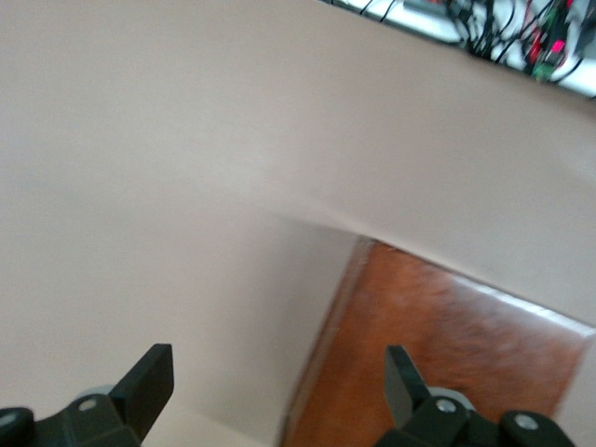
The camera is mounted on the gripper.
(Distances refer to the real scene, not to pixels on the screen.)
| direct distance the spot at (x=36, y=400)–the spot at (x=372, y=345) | 66.8 centimeters |
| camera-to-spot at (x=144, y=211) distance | 65.6 centimeters |
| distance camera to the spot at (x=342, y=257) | 62.1 centimeters |
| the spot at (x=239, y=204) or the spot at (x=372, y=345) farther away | the spot at (x=239, y=204) |
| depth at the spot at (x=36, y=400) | 67.6 centimeters |
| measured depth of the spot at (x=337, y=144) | 62.3 centimeters |
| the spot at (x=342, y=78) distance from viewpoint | 62.3 centimeters |
